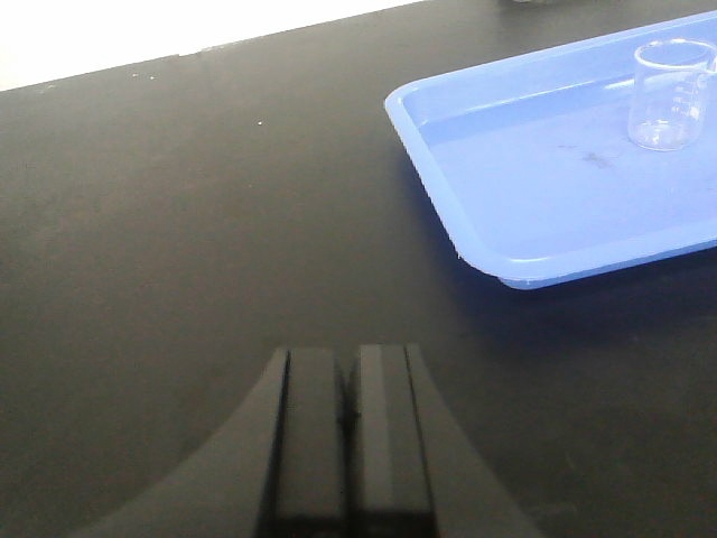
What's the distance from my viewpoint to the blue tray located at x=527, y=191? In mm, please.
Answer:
approx. 360 millimeters
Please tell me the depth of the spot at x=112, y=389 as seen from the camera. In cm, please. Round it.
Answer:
approx. 29 centimeters
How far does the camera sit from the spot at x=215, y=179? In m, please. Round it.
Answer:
approx. 0.46 meters
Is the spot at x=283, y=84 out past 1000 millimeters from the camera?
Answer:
nope
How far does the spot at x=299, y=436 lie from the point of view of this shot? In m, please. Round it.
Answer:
approx. 0.09 meters
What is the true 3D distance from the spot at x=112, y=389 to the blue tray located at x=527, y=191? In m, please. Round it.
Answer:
approx. 0.27 meters
